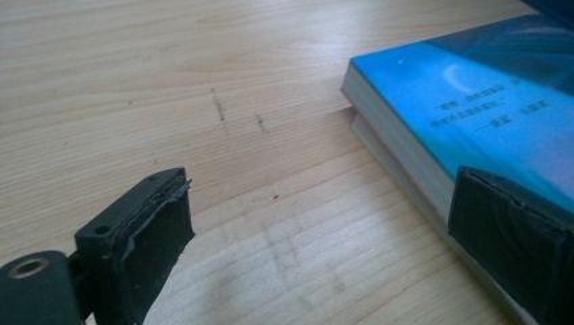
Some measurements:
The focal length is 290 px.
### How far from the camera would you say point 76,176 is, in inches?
approx. 6.0 inches

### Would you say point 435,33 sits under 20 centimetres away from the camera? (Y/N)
N

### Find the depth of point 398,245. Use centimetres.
approx. 14.1 centimetres

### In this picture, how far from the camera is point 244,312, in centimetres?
approx. 12.3 centimetres

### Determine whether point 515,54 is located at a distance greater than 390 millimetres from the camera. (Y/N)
N

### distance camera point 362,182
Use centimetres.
approx. 16.0 centimetres

